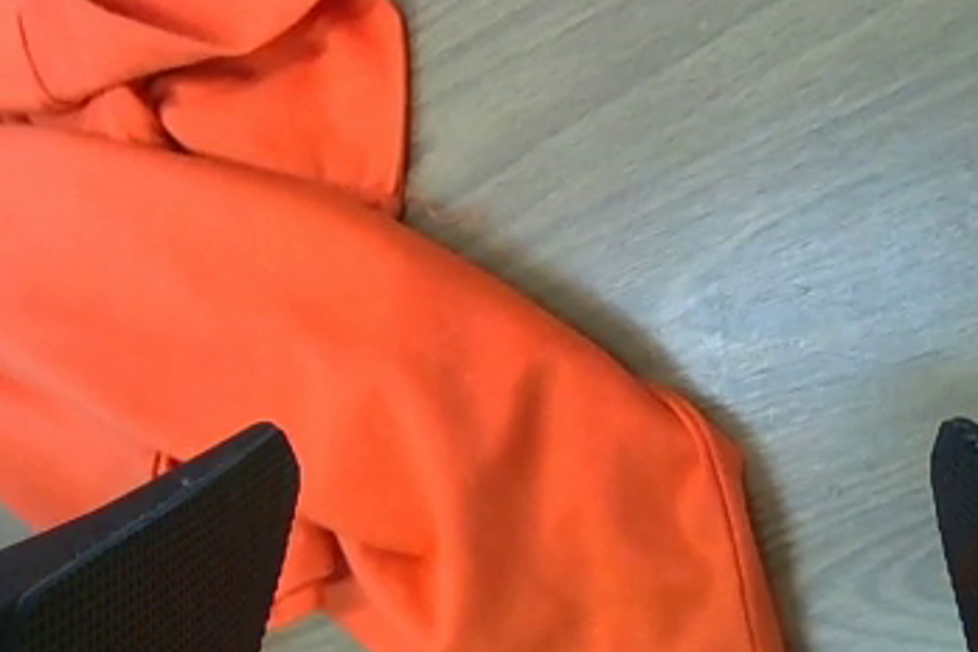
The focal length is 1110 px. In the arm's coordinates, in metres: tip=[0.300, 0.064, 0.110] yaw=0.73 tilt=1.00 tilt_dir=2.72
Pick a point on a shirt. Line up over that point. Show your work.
Shirt: pixel (307, 338)
Where the gripper would land: (872, 393)
Gap right in the picture ≈ -0.128 m
Gap up in the picture ≈ 0.011 m
Picture right, in the arm's axes = (cos(yaw), sin(yaw)) = (cos(0.73), sin(0.73)) = (0.745, 0.667)
Picture up, in the arm's axes = (-sin(yaw), cos(yaw)) = (-0.667, 0.745)
Move = gap right · picture right + gap up · picture up = -0.128 · (0.745, 0.667) + 0.011 · (-0.667, 0.745) = (-0.103, -0.077) m
New position = tip + move = (0.300, 0.064) + (-0.103, -0.077) = (0.197, -0.013) m
Length of the move = √((-0.103)² + (-0.077)²) = 0.129 m
Already lined up (within 0.02 m)? 0.129 ≥ 0.02, so no
